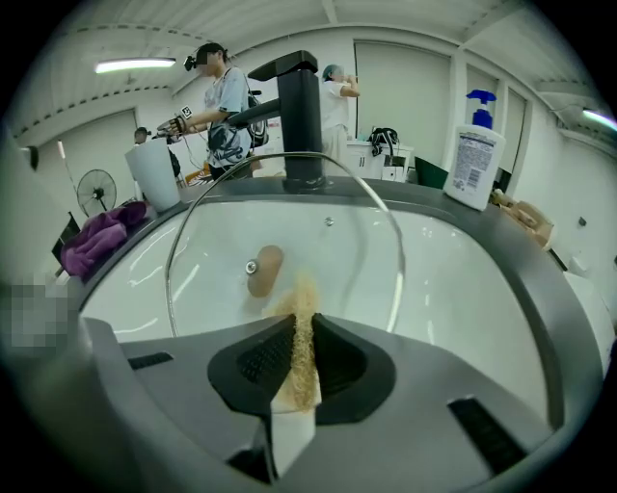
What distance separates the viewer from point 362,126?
6.092 ft

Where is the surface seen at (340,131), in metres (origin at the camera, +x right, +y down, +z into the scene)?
(0.316, -1.185, 1.292)

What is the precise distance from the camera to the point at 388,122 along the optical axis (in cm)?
171.4

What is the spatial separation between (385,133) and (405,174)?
2.087 ft

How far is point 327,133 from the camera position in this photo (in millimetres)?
1310

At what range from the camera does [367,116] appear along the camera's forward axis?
173.7 centimetres

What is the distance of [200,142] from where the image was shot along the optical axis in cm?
242.5

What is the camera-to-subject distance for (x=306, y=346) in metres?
0.082

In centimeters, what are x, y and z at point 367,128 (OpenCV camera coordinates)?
(90.2, -182.8, 186.0)

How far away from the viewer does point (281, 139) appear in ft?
6.715

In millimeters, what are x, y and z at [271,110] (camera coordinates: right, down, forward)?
(-57, -195, 164)

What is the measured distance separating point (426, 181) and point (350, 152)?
114.8 cm

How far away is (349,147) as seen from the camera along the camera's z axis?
168.6cm

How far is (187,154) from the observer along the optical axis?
8.096 ft
